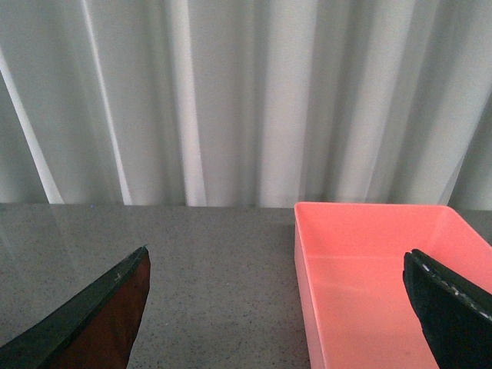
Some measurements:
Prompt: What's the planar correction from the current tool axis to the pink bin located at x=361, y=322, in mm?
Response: 146 mm right; 289 mm down

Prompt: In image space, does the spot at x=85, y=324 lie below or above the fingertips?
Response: below

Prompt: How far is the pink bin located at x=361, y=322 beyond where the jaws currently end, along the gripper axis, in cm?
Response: 18.7 cm

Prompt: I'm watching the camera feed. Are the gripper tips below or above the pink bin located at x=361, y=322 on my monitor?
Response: above

